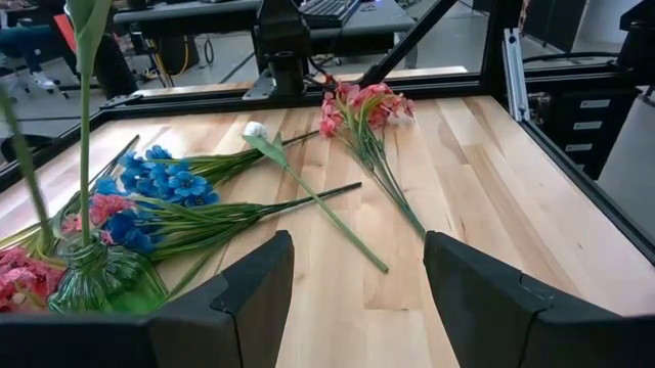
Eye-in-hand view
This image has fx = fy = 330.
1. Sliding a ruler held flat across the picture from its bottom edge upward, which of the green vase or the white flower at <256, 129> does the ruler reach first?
the green vase
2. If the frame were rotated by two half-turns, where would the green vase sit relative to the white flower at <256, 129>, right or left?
left
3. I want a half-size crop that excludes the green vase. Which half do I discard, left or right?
left
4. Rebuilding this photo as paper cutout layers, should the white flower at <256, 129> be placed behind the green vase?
yes
